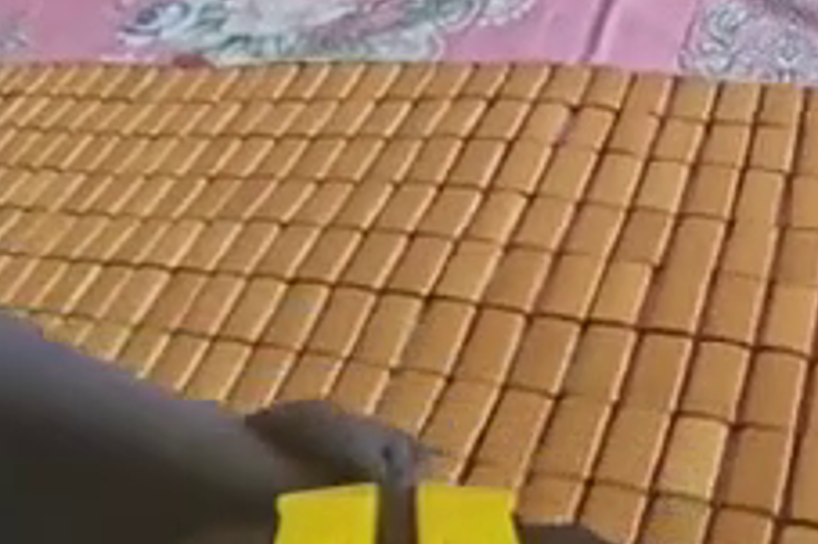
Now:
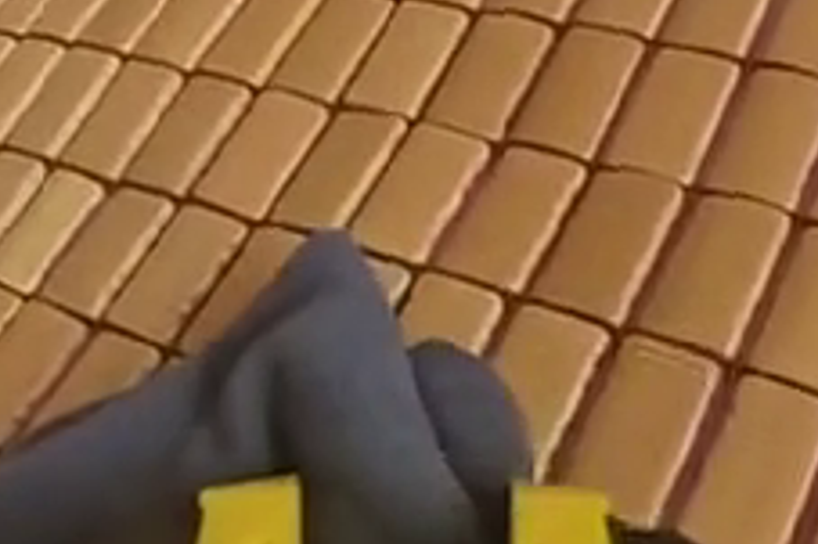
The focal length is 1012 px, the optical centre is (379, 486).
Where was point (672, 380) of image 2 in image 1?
out of view
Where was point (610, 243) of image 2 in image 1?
out of view
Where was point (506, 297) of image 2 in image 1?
out of view
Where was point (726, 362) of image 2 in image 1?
out of view
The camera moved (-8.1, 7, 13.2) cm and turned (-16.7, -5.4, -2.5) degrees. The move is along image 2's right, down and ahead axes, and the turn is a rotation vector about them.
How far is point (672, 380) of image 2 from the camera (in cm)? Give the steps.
Match in image 1: out of view, so can't triangulate
Depth ~ 17.7 cm
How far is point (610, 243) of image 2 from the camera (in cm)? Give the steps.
Match in image 1: out of view, so can't triangulate
Depth ~ 19.3 cm
